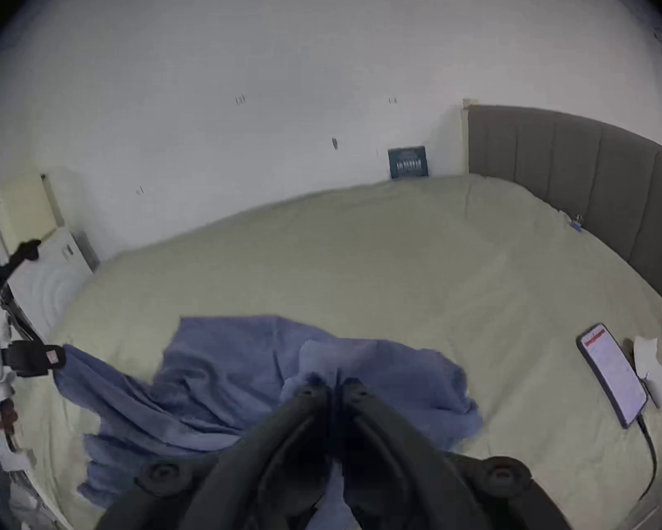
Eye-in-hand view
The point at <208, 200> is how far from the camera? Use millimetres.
Approximately 971 millimetres

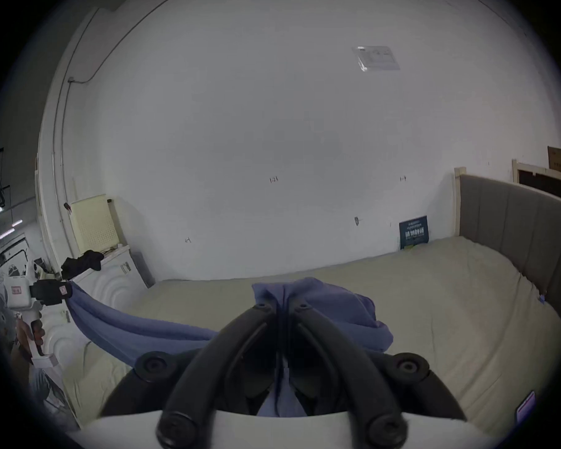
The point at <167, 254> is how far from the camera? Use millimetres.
Approximately 1093 millimetres

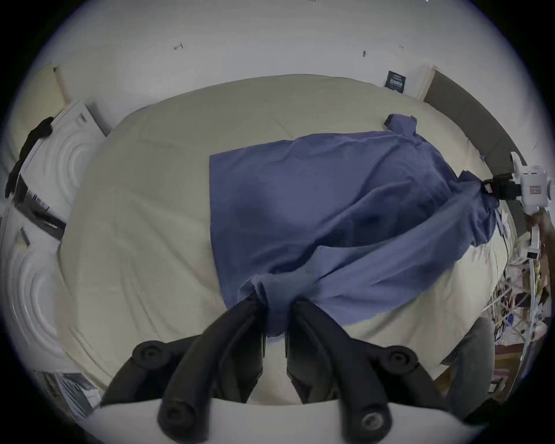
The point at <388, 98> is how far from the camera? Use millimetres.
Approximately 522 millimetres

